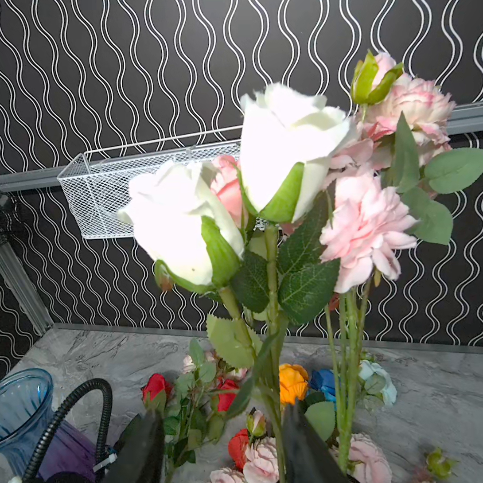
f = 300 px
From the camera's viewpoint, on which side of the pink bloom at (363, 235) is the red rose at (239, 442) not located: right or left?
right

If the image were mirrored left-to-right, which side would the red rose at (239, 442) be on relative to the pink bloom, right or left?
right

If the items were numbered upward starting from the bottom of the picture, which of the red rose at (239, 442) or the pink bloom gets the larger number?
the pink bloom

